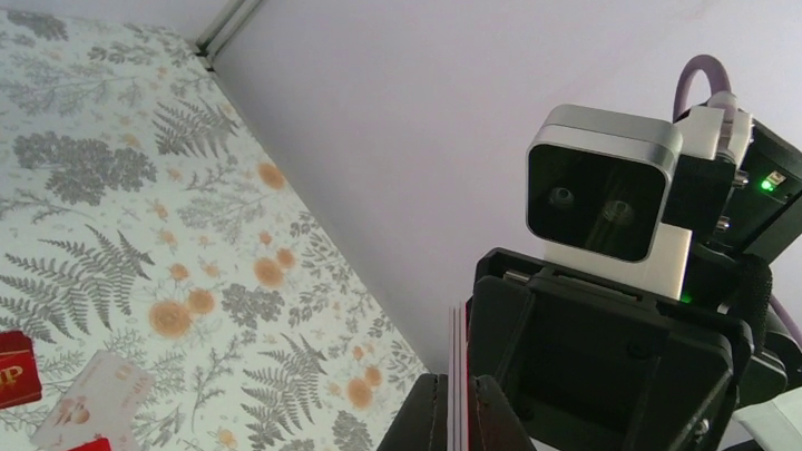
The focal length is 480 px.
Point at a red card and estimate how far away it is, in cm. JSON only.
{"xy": [5, 363], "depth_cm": 36.3}
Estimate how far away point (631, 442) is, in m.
0.131
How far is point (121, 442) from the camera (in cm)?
39.5
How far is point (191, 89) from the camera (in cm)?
68.4
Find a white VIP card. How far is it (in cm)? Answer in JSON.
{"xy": [94, 411], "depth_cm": 39.1}
